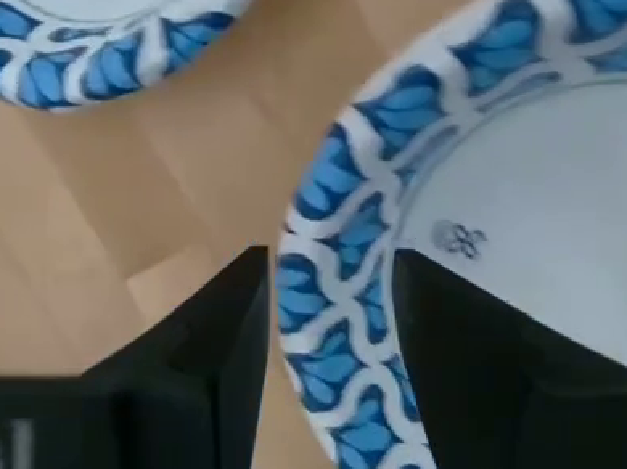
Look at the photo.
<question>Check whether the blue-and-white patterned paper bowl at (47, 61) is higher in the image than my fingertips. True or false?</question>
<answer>True.</answer>
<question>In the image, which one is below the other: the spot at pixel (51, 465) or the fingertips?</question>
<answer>The spot at pixel (51, 465) appears below the fingertips in the image.</answer>
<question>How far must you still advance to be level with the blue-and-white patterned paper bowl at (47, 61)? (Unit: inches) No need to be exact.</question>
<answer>The blue-and-white patterned paper bowl at (47, 61): 3 in.</answer>
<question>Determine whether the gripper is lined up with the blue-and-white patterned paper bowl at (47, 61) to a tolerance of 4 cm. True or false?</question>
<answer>False.</answer>
